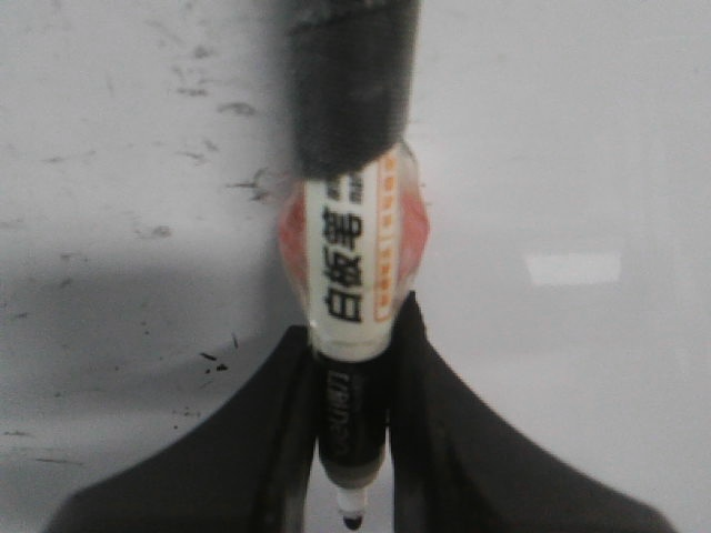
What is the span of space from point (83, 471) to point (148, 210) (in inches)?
3.77

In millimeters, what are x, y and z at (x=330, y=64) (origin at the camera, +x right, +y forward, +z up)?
(-4, 78, 25)

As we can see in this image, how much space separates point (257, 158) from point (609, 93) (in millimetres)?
72

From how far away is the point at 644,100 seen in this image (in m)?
0.108

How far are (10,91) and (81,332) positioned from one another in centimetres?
5.9

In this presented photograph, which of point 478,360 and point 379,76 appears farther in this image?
point 478,360

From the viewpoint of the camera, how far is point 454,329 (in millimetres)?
138

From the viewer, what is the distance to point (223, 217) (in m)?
0.119

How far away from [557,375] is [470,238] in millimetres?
52

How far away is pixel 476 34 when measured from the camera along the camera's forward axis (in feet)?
0.332

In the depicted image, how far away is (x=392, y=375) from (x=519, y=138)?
0.054 m

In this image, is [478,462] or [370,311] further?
[370,311]

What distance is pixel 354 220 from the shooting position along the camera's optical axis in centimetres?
8.8

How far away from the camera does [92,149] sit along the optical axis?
0.370 ft

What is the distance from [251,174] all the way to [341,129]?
4.0 cm

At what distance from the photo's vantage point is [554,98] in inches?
4.22

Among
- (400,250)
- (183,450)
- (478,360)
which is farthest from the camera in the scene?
(478,360)

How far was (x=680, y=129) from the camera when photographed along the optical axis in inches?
4.40

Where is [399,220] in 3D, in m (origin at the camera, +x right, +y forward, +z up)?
(0.007, 0.092, 0.004)

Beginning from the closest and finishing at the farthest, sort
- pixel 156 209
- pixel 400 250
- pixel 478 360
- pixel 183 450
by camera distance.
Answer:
pixel 183 450
pixel 400 250
pixel 156 209
pixel 478 360

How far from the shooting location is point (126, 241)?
0.122 metres

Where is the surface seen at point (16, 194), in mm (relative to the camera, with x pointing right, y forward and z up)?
(-72, 116, 10)

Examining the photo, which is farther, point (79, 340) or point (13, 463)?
point (13, 463)
